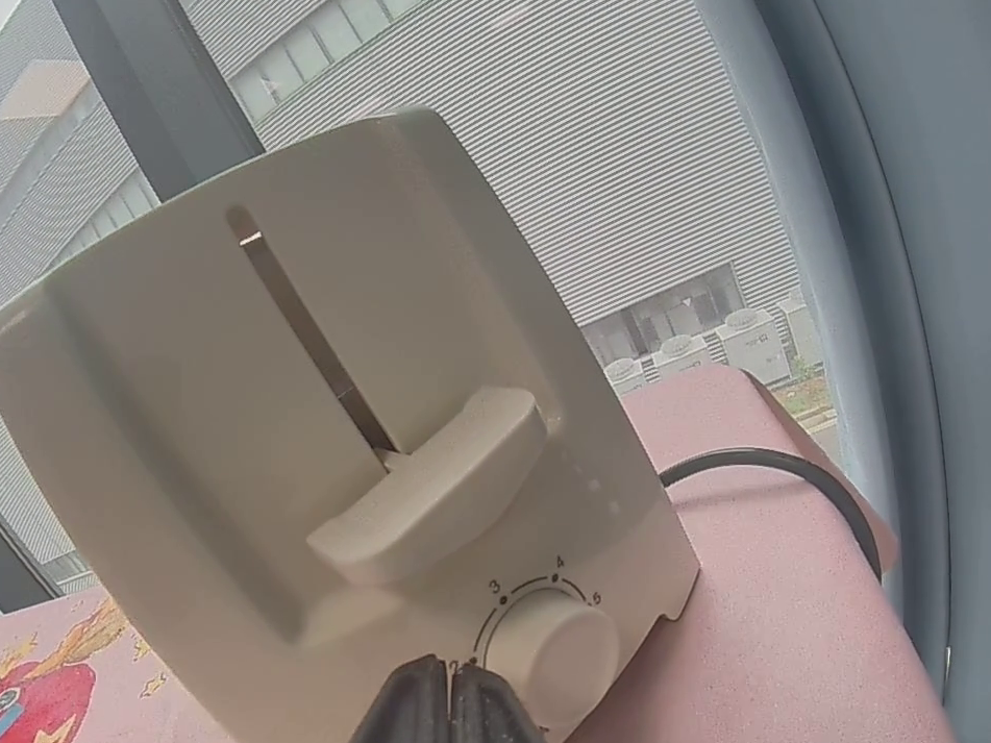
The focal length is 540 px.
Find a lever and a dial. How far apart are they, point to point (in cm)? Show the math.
Lever: at (434, 511), depth ≈ 8.8 cm
Dial: at (547, 658), depth ≈ 10.3 cm
Gap in the image plane ≈ 4.1 cm
Depth gap = 10.3 − 8.8 = 1.5 cm
Total distance = √(gap in the image plane² + depth gap²) = √(4.1² + 1.5²) = 4.4 cm
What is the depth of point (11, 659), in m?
0.43
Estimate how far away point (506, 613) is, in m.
0.11
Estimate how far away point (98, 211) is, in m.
0.77
